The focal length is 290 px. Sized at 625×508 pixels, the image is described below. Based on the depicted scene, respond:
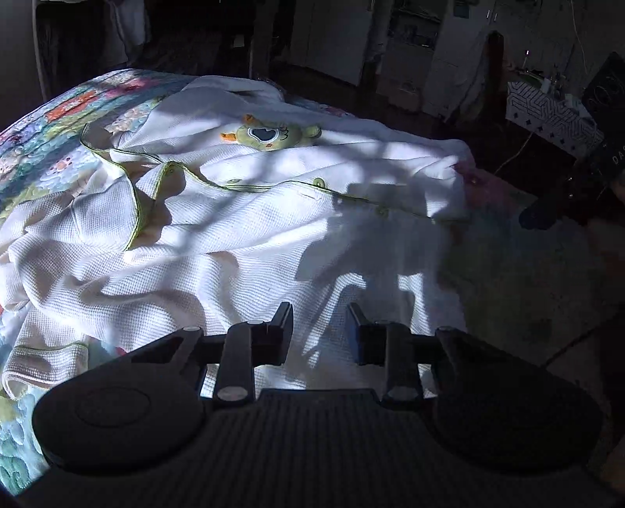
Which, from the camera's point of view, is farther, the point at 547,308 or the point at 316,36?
the point at 316,36

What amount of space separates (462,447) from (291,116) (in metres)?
0.495

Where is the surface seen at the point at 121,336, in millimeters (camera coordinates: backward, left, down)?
(-183, 152, 73)

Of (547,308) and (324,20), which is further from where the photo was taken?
(324,20)

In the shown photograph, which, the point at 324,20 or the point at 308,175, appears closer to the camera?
the point at 308,175

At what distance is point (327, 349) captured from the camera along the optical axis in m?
0.216

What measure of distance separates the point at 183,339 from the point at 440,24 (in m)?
2.779

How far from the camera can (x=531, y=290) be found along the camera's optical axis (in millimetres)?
291

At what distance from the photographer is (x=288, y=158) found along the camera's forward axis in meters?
0.363

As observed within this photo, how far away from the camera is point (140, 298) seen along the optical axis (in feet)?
0.692

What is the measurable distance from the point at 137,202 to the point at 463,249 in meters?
0.357

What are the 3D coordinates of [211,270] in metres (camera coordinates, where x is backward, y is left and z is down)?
(-0.248, 0.094, 0.024)

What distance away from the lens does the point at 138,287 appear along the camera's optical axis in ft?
0.737

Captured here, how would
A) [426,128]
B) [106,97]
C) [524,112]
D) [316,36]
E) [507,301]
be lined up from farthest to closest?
1. [316,36]
2. [426,128]
3. [524,112]
4. [106,97]
5. [507,301]

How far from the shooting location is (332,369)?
0.205m

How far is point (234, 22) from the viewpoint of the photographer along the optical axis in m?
1.263

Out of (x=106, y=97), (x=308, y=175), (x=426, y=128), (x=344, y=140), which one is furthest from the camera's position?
(x=426, y=128)

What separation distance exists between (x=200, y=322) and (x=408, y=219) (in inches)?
9.56

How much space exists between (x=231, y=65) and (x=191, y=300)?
198.0 centimetres

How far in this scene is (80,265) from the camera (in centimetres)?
20.5

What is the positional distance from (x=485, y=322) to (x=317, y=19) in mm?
3156

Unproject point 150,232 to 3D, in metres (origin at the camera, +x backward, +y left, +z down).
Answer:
(-0.250, 0.161, -0.010)

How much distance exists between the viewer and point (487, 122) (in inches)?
50.76
